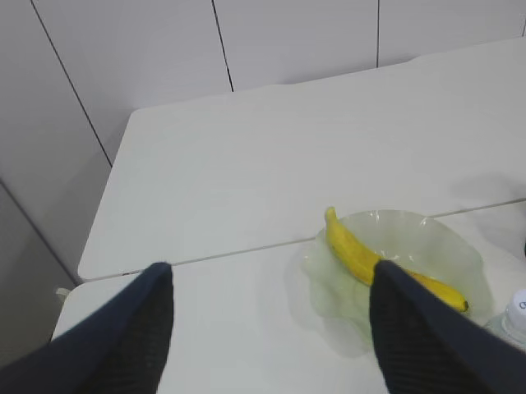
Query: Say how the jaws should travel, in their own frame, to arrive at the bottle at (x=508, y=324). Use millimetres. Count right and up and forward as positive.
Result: 187, -143, 156
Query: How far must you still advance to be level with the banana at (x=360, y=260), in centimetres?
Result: 36.9
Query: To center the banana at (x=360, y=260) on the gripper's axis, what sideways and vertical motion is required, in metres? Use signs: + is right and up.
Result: 0.125, -0.218
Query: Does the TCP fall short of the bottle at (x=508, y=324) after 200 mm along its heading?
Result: No.
